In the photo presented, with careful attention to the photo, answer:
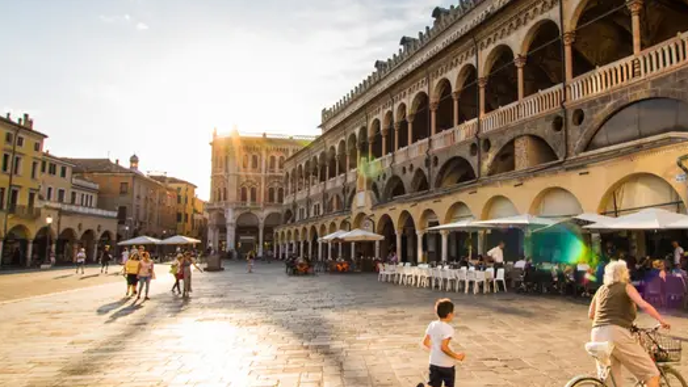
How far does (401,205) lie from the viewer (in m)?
27.2

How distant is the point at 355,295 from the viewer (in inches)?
644

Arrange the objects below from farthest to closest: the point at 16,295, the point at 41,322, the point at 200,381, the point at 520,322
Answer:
1. the point at 16,295
2. the point at 41,322
3. the point at 520,322
4. the point at 200,381

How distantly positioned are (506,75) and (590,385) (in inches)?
905

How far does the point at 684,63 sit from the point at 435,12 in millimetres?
23526

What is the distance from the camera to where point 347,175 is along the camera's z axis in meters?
39.5

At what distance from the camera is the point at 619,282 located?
421 centimetres

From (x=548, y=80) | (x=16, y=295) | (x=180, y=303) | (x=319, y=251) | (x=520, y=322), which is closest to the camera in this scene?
(x=520, y=322)

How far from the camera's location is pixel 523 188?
57.5 ft

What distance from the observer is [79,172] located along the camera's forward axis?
65.5 meters

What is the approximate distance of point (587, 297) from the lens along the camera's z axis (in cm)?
1430

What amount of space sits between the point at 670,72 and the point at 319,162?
1385 inches

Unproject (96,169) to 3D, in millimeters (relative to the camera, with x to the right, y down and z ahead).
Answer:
(-29248, -3024, 66501)

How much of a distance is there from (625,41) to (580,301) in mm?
12480

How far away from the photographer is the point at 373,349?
26.0 ft

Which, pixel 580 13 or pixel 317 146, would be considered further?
pixel 317 146

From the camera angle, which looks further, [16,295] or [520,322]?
[16,295]

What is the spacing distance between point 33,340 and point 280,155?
223 feet

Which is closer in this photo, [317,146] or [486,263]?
[486,263]

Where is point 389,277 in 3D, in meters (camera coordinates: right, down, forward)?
(2.12, 3.70, 23.38)

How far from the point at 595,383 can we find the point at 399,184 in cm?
2846

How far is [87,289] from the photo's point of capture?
22.2 m

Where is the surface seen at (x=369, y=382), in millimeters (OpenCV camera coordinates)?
(326, 2153, 6123)
